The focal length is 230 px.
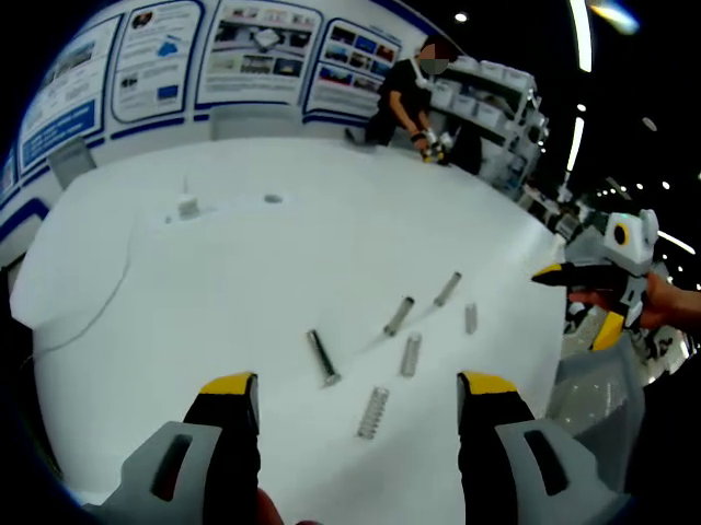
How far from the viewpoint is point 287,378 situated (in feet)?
0.637

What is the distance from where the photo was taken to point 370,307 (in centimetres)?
28.9

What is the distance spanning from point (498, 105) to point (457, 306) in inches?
152.08

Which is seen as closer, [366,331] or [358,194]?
[366,331]

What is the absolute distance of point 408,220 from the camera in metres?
0.515

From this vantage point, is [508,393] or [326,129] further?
[326,129]

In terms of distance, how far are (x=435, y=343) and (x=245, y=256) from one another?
0.909 ft

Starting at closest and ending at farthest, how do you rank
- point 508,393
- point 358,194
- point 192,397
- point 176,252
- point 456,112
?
point 508,393 < point 192,397 < point 176,252 < point 358,194 < point 456,112

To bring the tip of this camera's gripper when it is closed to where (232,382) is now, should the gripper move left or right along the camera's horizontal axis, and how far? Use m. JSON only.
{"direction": "left", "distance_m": 0.054}

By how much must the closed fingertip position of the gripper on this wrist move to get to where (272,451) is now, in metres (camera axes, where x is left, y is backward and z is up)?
(0.071, -0.023, -0.093)

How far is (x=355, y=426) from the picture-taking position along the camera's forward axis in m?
0.175

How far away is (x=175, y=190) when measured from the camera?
373 mm

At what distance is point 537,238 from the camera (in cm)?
83.8

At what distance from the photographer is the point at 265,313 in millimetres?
241

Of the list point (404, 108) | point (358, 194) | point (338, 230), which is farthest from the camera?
point (404, 108)

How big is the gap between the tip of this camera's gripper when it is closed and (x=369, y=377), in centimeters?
11.5

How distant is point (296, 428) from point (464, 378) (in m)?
0.150

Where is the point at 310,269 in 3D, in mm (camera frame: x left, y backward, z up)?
(59, -313, -2)

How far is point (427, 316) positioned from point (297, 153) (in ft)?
2.247

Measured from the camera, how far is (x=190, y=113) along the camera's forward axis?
1.186 meters

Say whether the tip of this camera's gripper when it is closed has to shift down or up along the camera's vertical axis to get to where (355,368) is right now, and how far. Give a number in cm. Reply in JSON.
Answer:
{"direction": "down", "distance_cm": 4.4}

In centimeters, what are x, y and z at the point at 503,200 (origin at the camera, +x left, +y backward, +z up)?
(-94.0, -120.7, 42.4)

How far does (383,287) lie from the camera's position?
0.326m

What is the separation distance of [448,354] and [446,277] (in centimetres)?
16.1

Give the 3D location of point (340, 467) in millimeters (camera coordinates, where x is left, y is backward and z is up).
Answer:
(12, -141, -168)

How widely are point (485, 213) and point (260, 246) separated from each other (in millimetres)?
824

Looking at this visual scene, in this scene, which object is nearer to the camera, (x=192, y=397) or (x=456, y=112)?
(x=192, y=397)
